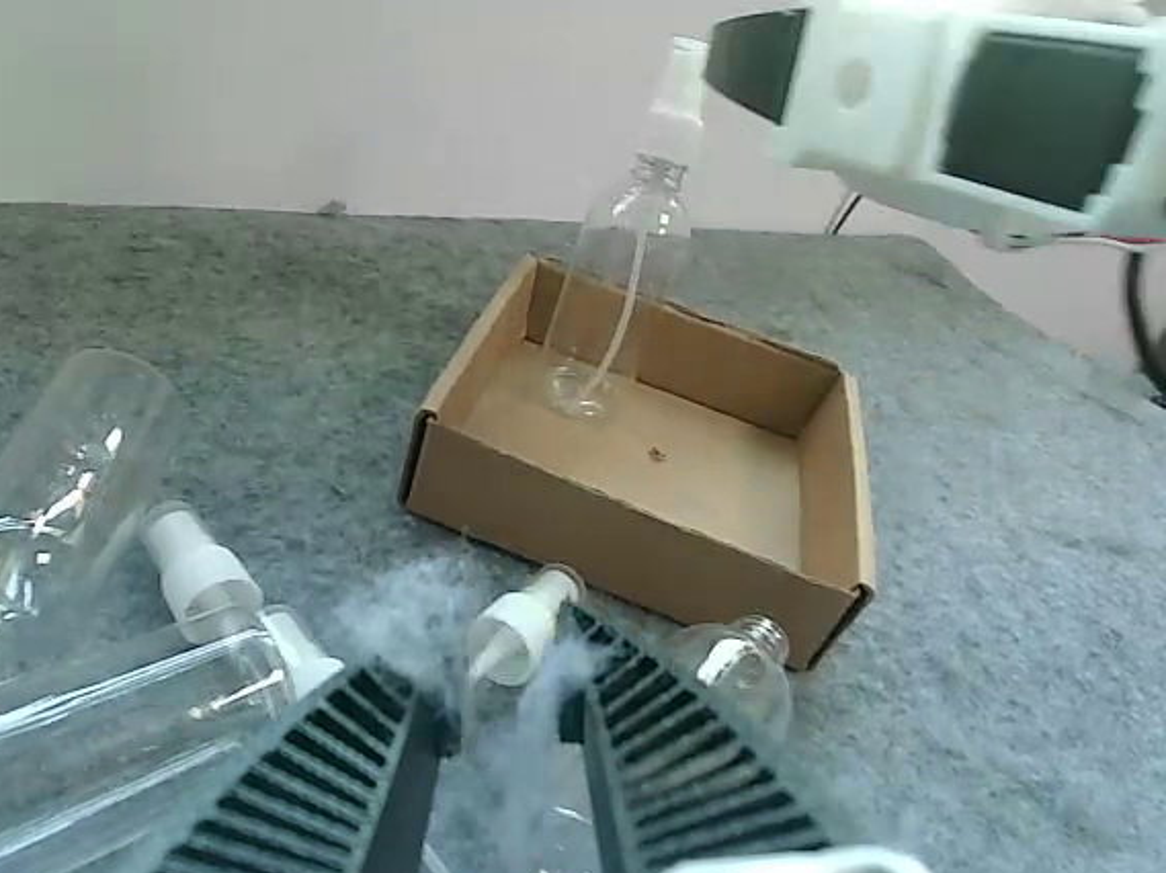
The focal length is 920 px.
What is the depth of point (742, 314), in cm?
53.1
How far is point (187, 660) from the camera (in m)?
0.238
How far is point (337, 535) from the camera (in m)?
0.305
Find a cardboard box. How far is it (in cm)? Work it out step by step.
Location: (634, 544)
Edges: (445, 369), (874, 539)
Apparent span = √((874 - 445)² + (539 - 369)²) = 461 px
Physical span ≈ 15.6 cm
Distance = focal length · physical span / apparent span = 920 · 15.6 / 461 = 31.1 cm
